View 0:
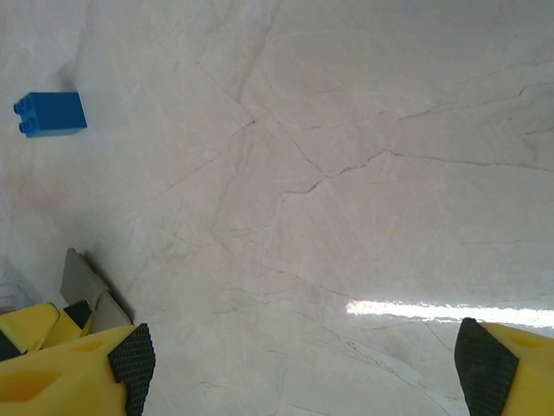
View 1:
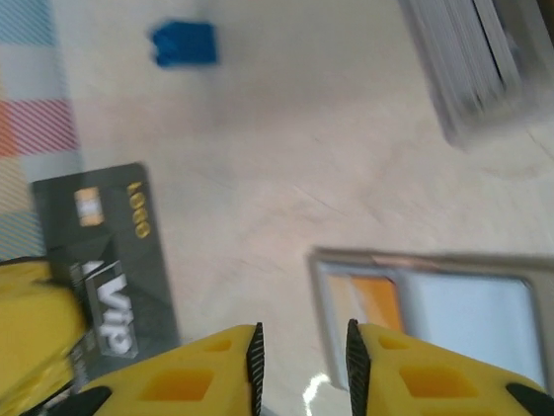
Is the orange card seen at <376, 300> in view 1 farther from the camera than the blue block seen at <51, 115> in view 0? no
